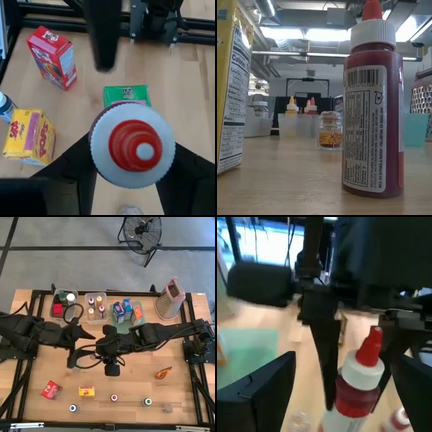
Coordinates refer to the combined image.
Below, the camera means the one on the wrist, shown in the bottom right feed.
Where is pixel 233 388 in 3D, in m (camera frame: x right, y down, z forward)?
(-0.030, 0.021, 0.064)

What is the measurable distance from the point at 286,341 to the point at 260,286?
1.490 feet

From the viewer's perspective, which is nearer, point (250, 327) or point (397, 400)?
point (397, 400)

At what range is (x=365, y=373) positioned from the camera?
12.1 cm

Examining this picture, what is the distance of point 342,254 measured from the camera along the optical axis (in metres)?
0.128

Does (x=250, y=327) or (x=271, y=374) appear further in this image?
(x=250, y=327)

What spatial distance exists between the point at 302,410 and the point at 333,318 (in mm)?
359

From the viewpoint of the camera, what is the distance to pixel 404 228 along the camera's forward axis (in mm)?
79

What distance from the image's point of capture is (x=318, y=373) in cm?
49.5

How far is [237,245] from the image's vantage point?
7.139 ft

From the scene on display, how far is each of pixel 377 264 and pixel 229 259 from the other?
108.91 inches

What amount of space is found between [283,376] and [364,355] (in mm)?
60

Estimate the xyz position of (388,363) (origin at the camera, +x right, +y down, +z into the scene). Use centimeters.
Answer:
(4.9, 3.0, 14.8)

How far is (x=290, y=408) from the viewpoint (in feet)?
1.393

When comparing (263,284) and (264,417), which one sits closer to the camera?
(264,417)

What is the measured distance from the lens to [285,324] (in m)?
0.606

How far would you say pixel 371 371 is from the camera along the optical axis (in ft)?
0.405
